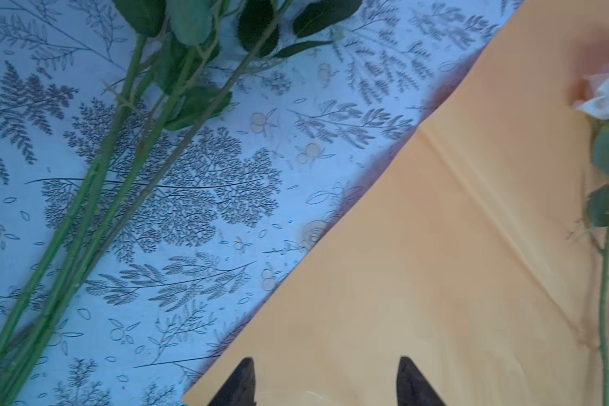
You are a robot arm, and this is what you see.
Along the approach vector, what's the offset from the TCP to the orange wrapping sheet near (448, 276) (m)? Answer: 0.139 m.
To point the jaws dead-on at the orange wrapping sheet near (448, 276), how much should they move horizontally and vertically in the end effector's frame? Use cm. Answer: Right: 11.5 cm; down: 7.3 cm.
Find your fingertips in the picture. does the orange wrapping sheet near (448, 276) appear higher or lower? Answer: Higher.
